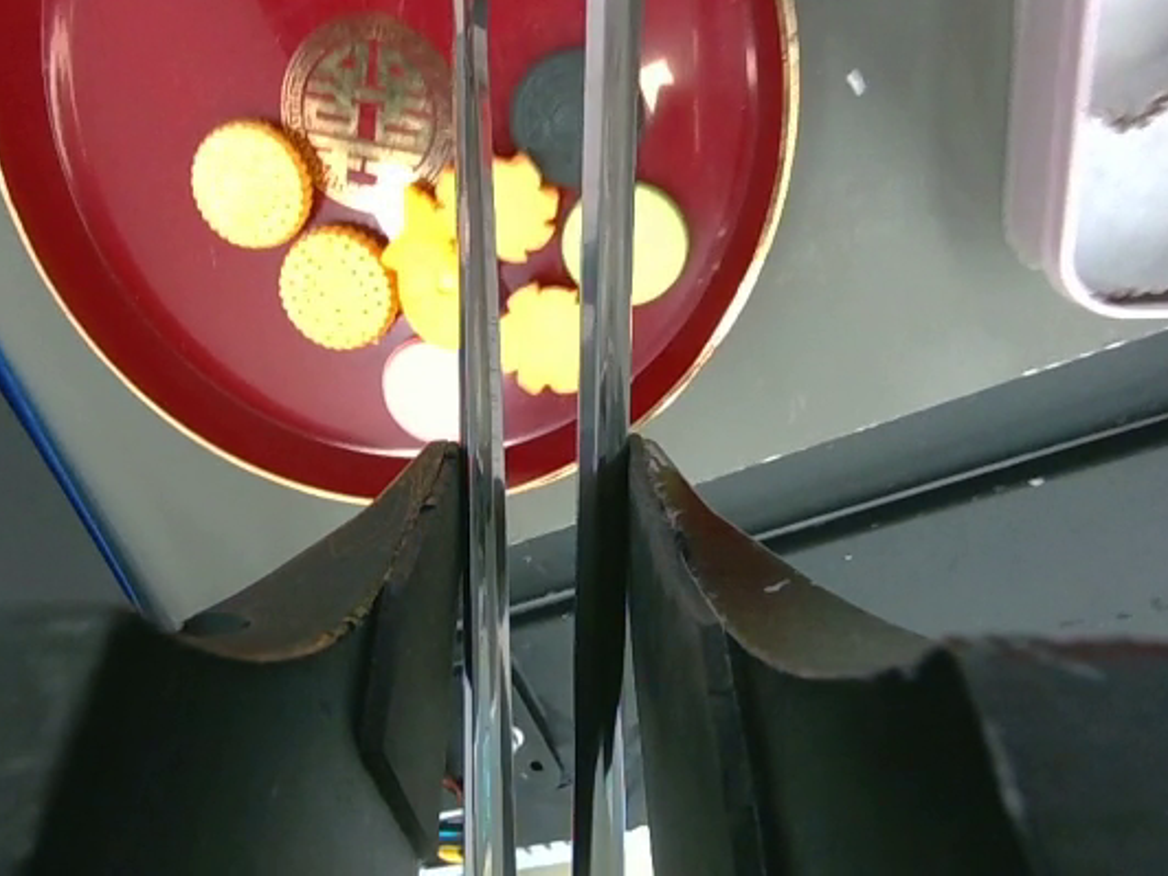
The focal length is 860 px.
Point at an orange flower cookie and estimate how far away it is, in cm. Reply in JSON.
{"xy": [334, 282], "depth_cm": 33.0}
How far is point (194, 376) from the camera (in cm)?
36.8
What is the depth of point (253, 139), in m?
0.318
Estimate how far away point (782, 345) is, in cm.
31.4
